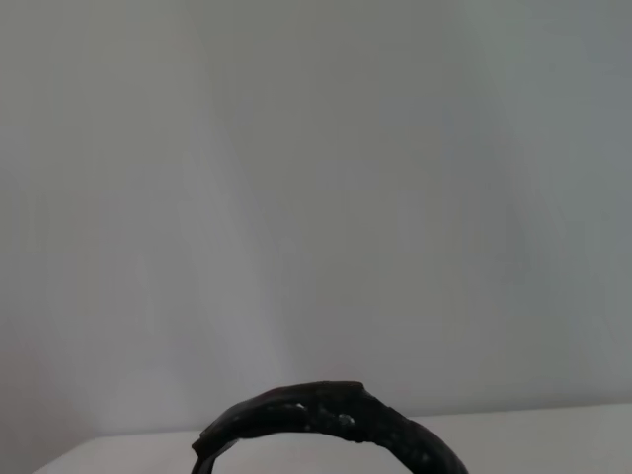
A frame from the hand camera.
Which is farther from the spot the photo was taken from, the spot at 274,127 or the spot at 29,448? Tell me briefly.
The spot at 29,448 sits farther back.
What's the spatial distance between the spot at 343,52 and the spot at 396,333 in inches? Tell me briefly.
roughly 9.6 inches
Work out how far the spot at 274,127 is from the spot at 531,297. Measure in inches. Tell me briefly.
Roughly 10.2 inches in a straight line.
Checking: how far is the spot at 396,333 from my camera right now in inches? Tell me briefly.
Approximately 21.0 inches.
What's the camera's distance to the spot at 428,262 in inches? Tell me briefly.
The spot at 428,262 sits about 19.6 inches away.
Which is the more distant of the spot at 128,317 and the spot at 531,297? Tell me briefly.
The spot at 128,317 is the more distant one.
